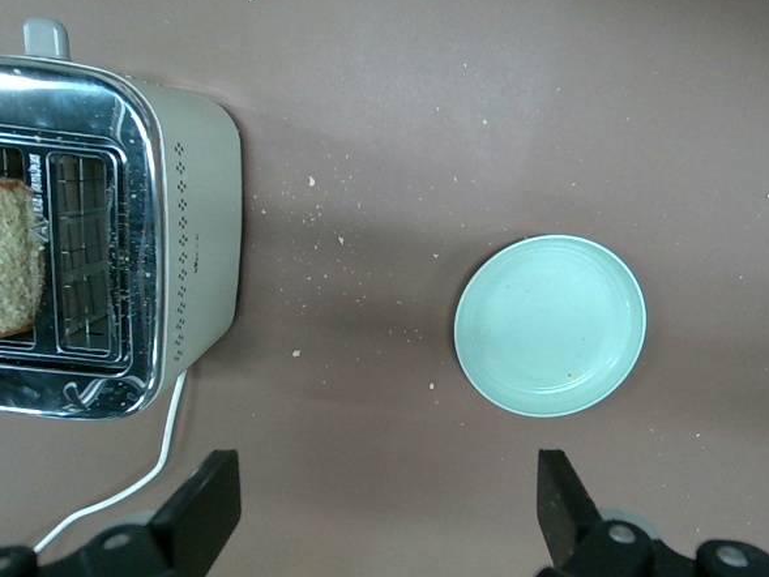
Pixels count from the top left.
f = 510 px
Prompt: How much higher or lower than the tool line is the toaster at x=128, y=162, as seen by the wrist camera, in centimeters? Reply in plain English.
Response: In the gripper frame, the vertical correction needed to align with the toaster at x=128, y=162 is 11.6 cm up.

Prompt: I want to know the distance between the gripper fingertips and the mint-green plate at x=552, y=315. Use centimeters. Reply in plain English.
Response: The separation between the fingertips and the mint-green plate at x=552, y=315 measures 39.9 cm.

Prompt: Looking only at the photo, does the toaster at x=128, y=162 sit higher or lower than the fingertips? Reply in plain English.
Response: The toaster at x=128, y=162 is higher in the photo.

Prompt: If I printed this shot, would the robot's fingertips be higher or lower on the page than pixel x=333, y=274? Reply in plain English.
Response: The robot's fingertips are lower in the shot.

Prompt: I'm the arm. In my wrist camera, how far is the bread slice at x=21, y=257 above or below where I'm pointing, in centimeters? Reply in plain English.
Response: The up/down offset of the bread slice at x=21, y=257 from the tool axis, in the gripper frame, is 5.5 cm up.

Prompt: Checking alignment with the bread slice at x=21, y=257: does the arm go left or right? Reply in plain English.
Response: To bring the tool in line with the bread slice at x=21, y=257, nudge it left.

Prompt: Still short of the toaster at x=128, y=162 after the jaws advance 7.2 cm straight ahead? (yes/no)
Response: Yes.

